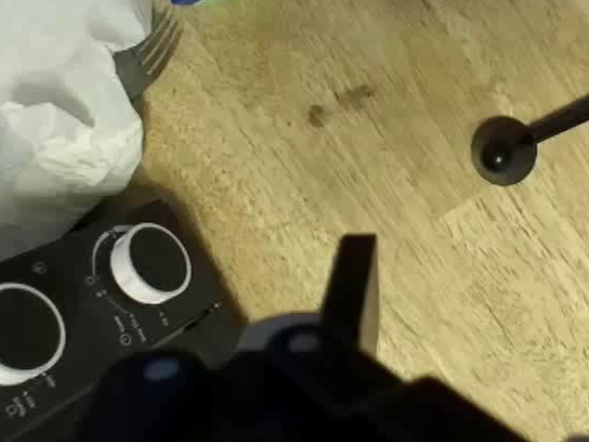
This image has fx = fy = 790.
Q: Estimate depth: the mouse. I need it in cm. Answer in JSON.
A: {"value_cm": null}
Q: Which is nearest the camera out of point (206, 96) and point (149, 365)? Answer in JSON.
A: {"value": "point (149, 365)"}
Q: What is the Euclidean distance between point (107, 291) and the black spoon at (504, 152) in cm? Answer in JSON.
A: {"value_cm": 21}
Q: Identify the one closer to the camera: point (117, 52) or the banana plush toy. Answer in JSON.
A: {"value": null}
